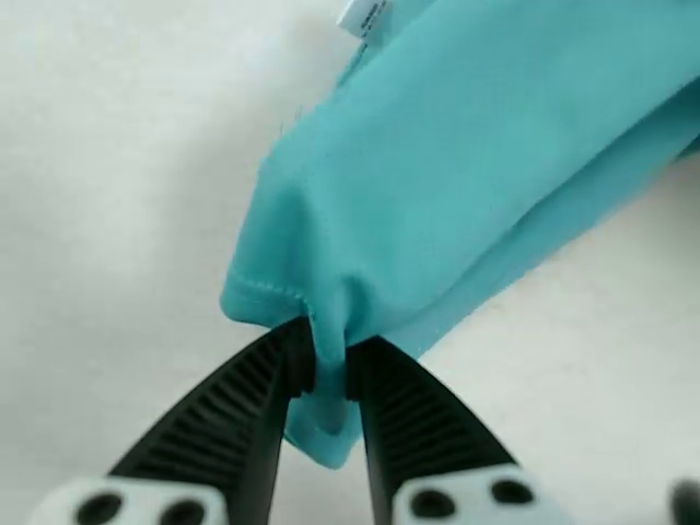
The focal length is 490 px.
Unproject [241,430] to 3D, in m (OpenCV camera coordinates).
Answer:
(-0.020, 0.031, 0.091)

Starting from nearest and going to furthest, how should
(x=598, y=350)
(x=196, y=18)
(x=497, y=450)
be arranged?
1. (x=497, y=450)
2. (x=196, y=18)
3. (x=598, y=350)

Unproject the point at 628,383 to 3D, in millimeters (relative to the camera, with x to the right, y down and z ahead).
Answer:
(113, 49, 202)

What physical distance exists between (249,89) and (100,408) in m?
0.152

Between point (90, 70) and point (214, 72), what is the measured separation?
0.042 m

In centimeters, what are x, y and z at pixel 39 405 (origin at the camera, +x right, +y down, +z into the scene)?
(-13.6, 6.3, 21.7)

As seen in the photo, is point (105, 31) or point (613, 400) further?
point (613, 400)

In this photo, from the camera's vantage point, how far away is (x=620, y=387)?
0.667 feet

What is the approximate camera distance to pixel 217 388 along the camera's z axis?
10.0cm

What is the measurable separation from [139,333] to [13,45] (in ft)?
0.363

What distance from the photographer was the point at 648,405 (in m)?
0.206

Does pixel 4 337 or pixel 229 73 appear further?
pixel 4 337

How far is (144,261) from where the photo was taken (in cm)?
18.9

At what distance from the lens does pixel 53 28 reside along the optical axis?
0.160m

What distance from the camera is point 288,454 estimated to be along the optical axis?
222 millimetres

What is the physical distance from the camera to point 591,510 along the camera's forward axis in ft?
0.747

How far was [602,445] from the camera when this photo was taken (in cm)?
21.4

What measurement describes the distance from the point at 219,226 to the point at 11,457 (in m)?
0.158

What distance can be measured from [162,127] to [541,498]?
0.516 feet

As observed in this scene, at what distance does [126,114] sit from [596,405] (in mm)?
213

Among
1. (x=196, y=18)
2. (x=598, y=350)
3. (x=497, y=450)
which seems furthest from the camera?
(x=598, y=350)

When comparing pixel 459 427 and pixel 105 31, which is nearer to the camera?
pixel 459 427

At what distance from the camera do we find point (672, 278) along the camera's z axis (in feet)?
0.607
